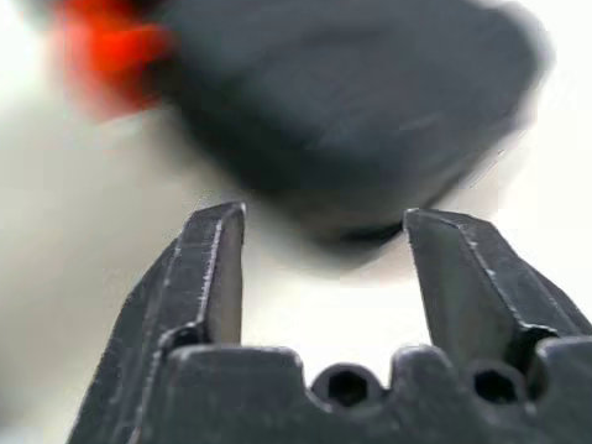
the surface at (202, 191) vs the surface at (466, 292) closest = The surface at (466, 292)
depth at the surface at (207, 435) = 5.0cm
the surface at (116, 433) depth value = 5.7cm
the surface at (145, 334) z distance from camera = 6.3cm
the surface at (503, 256) or the surface at (237, 419) farther away = The surface at (503, 256)
